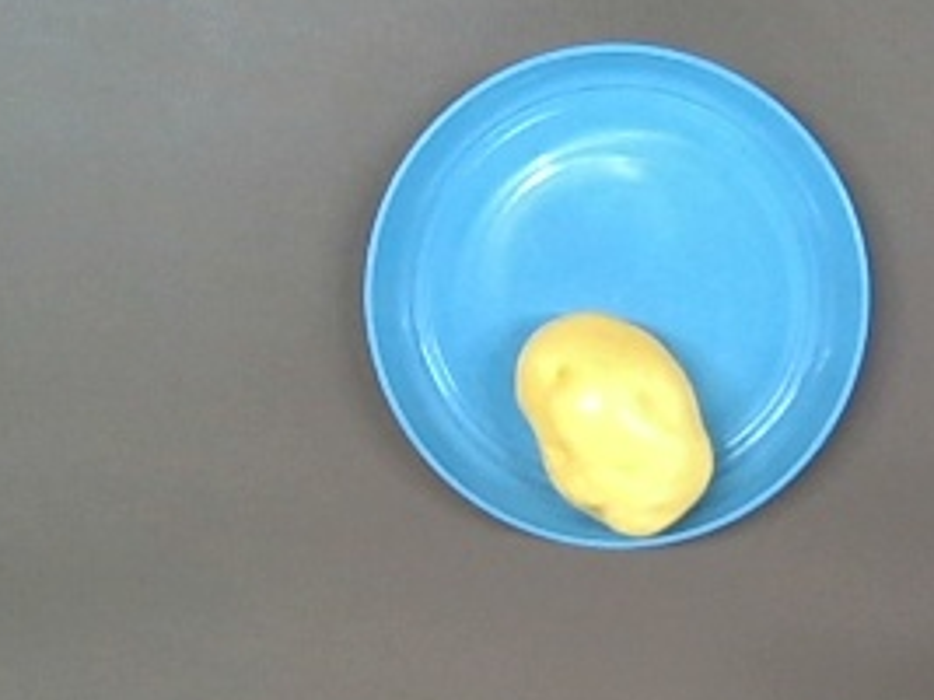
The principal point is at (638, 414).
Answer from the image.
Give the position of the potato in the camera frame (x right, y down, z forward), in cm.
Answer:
(-1.0, 0.3, 52.4)
